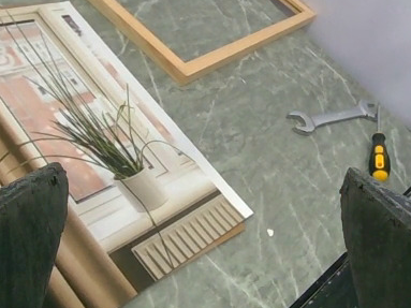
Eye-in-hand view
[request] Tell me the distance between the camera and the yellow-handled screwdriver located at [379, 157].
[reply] Approx. 0.679 m
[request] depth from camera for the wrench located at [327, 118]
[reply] Approx. 0.727 m
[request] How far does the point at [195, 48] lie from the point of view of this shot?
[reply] Approx. 0.713 m
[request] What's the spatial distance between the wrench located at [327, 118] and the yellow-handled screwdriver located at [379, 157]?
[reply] Approx. 0.100 m
